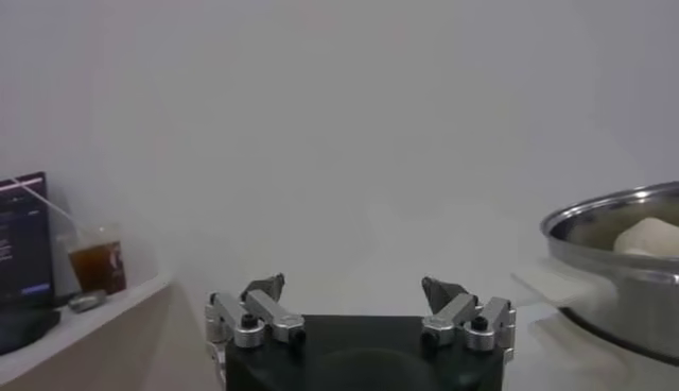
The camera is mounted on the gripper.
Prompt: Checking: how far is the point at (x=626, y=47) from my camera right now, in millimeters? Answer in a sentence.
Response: Looking through the camera, the point at (x=626, y=47) is about 634 mm away.

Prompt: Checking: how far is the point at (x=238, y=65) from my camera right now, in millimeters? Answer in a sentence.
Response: Looking through the camera, the point at (x=238, y=65) is about 678 mm away.

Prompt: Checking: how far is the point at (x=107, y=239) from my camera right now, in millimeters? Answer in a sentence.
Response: Looking through the camera, the point at (x=107, y=239) is about 630 mm away.

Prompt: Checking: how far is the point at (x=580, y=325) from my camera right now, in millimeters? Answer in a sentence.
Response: Looking through the camera, the point at (x=580, y=325) is about 297 mm away.

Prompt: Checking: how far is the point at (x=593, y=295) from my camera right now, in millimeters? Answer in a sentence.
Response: Looking through the camera, the point at (x=593, y=295) is about 259 mm away.

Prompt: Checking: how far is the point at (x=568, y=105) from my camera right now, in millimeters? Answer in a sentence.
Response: Looking through the camera, the point at (x=568, y=105) is about 649 mm away.

